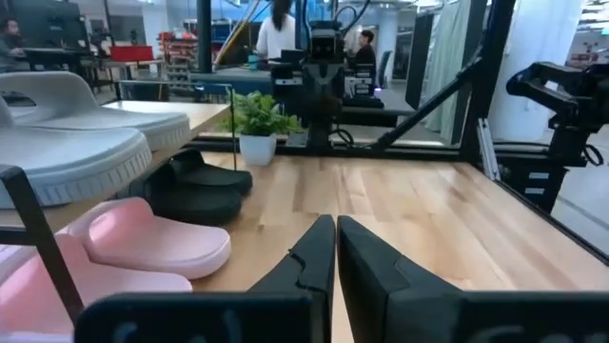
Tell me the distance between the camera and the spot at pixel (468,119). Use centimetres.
72.0 cm
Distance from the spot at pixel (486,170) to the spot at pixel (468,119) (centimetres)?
12.6 cm
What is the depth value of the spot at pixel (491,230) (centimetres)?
48.1 cm
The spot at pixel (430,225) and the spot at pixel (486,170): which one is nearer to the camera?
the spot at pixel (430,225)
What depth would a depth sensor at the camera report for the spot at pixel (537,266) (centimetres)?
40.6 cm
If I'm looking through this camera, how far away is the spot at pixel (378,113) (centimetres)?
102.8 cm
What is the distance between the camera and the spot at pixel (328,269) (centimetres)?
6.7 cm
